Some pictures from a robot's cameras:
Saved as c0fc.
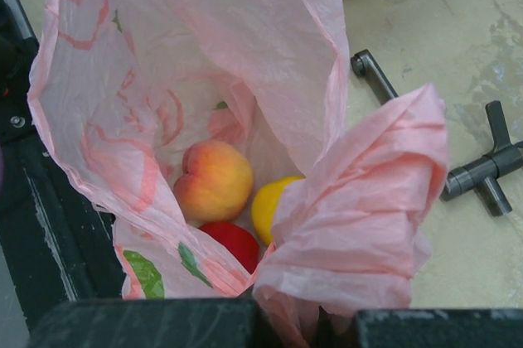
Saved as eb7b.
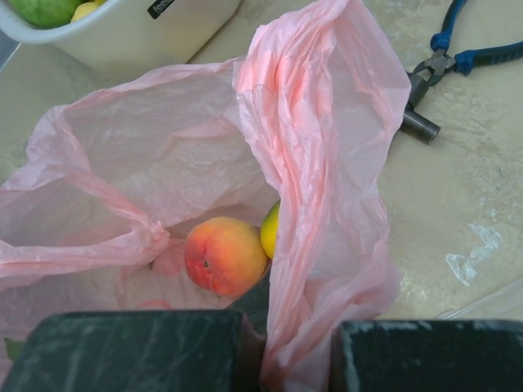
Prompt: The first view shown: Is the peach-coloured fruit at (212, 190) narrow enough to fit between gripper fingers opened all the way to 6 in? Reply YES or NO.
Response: YES.

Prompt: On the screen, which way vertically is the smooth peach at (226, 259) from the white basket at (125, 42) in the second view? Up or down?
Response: down

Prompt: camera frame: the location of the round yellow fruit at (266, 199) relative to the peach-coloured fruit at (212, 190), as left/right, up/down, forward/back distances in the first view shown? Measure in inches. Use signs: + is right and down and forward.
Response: 1.8, 0.3, 0.3

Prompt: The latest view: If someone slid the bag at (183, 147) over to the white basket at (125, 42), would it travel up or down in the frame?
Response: up

